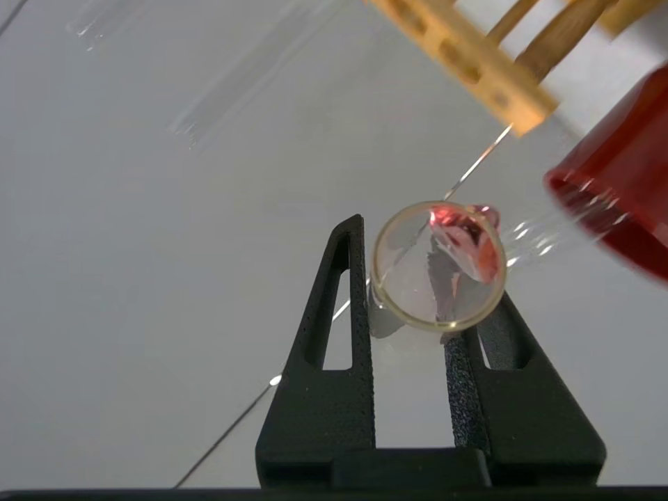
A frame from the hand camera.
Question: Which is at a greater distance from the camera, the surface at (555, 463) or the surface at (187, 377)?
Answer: My answer is the surface at (187, 377).

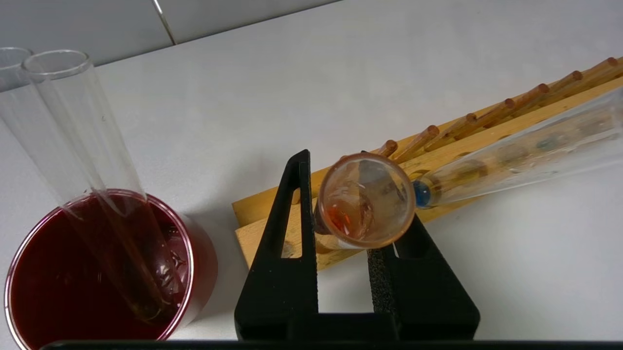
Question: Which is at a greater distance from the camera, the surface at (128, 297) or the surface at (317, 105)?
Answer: My answer is the surface at (317, 105).

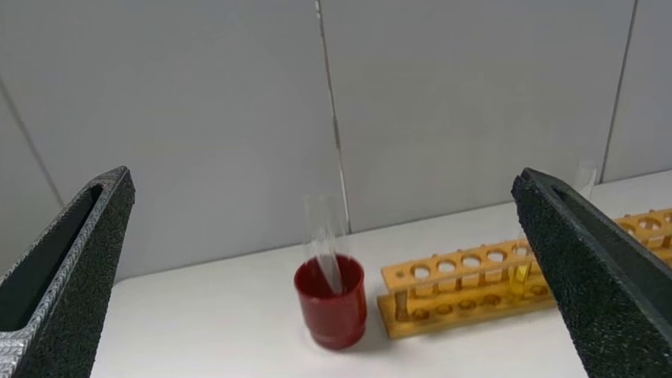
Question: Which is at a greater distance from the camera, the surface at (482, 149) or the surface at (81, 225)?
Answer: My answer is the surface at (482, 149).

